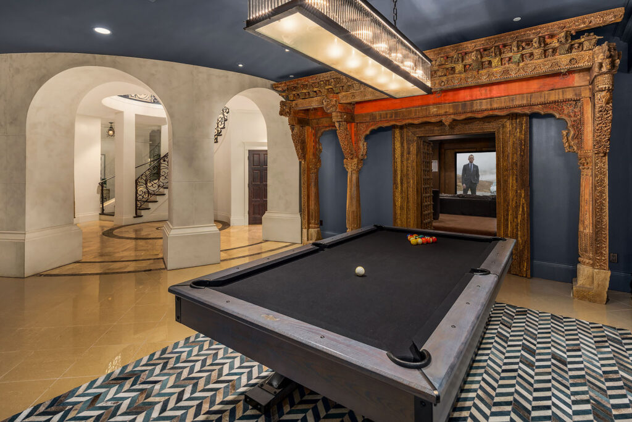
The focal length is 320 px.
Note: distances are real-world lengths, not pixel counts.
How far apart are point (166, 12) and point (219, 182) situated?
747 centimetres

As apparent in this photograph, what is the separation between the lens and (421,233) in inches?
143

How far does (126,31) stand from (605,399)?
5.50 m

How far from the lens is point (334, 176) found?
21.7 ft

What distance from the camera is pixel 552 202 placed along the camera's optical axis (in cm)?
438

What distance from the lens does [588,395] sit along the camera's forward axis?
6.68 feet

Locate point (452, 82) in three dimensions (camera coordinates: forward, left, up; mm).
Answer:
(4258, -1807, 1697)

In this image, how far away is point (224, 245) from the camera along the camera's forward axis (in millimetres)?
6613

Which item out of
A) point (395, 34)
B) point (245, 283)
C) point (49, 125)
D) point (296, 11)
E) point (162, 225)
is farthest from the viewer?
point (162, 225)

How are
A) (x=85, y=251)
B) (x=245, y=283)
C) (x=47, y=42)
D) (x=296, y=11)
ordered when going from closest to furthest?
(x=296, y=11) < (x=245, y=283) < (x=47, y=42) < (x=85, y=251)

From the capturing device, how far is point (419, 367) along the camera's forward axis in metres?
1.01

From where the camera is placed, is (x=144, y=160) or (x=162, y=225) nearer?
(x=162, y=225)

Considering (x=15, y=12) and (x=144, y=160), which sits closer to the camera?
(x=15, y=12)

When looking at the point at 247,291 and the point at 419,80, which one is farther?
the point at 419,80

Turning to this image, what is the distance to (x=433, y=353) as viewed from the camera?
3.59 feet

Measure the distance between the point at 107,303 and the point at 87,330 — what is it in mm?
681

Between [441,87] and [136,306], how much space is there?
4.60 meters

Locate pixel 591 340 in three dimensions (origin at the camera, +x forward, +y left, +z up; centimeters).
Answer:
(273, -234, -110)

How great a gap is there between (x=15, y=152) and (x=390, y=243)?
529 centimetres

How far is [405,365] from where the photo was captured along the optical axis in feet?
3.34

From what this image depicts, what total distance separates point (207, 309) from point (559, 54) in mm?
4463

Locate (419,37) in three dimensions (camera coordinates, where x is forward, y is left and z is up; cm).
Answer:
(388, -124, 209)

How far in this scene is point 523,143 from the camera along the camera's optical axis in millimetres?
4469
